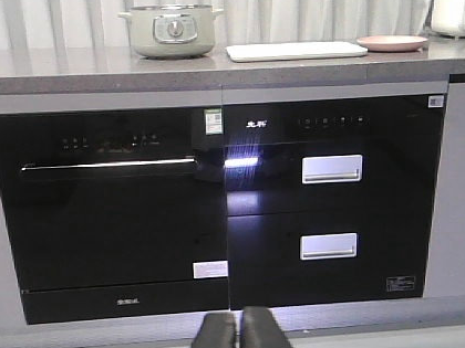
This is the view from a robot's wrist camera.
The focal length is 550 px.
Estimate the physical length of the steel pot from the picture.
1. 0.12 m
2. 0.17 m
3. 0.24 m
Answer:
3. 0.24 m
Please check if the steel pot's width goes beyond 0.2 m.
1. No
2. Yes
Answer:
1. No
